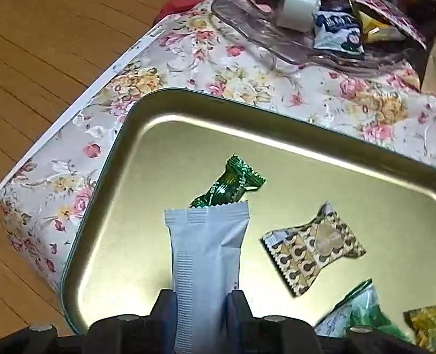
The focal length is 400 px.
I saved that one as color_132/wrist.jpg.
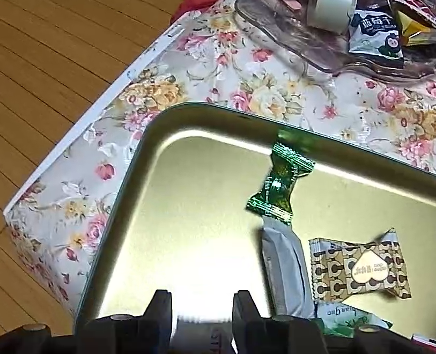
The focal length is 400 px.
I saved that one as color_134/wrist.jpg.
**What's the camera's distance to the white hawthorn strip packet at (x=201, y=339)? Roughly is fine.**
25 centimetres

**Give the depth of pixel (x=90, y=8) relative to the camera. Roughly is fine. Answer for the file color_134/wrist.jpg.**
76 centimetres

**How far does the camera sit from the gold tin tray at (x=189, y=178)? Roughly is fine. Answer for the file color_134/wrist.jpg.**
30 centimetres

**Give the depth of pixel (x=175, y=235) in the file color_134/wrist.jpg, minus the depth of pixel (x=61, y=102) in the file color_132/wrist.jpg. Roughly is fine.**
-42 centimetres

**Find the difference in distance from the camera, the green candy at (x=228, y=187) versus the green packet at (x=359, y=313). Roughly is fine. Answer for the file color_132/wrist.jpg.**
5 centimetres

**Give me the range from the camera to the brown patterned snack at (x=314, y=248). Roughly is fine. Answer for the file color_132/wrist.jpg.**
29 centimetres

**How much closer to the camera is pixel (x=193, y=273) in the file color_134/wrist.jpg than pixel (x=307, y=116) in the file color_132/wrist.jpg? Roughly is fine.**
9 centimetres

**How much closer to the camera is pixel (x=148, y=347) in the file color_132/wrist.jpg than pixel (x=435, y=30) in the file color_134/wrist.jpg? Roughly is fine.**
21 centimetres

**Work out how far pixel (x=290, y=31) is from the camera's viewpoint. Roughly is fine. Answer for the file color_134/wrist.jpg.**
32 centimetres

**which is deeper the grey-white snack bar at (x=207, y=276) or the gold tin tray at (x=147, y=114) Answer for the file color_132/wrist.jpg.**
the gold tin tray

